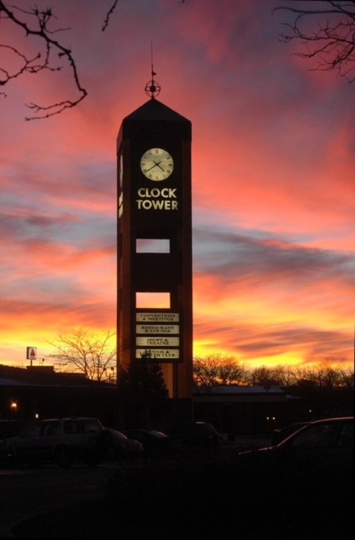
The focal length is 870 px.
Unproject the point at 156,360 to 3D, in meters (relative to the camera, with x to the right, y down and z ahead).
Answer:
(-1.81, 7.91, 76.00)

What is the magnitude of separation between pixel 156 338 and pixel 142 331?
1.38 metres

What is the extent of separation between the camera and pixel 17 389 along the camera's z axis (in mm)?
60344

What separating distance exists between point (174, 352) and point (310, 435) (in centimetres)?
6295

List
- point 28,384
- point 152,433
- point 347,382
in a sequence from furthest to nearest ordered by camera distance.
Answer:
point 28,384 → point 152,433 → point 347,382

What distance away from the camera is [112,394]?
221ft

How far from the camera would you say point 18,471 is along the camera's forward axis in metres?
30.5

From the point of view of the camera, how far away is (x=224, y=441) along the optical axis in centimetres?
6075

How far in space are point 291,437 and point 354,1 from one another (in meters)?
10.6

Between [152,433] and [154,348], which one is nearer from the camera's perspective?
[152,433]

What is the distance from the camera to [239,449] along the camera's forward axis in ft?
48.3

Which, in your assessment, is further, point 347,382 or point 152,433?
point 152,433

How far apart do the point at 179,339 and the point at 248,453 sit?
6604 cm

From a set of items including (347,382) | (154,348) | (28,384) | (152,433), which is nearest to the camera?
(347,382)

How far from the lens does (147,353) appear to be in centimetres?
7275

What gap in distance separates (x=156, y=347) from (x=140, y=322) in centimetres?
279

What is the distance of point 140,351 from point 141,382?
10.3 meters

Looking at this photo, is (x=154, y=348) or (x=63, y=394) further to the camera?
(x=154, y=348)

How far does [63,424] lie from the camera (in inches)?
1300

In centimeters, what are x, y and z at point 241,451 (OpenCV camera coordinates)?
(108, 305, 1455)

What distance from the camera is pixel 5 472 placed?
30078mm

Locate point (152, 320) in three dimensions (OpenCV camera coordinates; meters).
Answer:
(-2.33, 4.68, 79.56)

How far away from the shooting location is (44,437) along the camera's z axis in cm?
3297
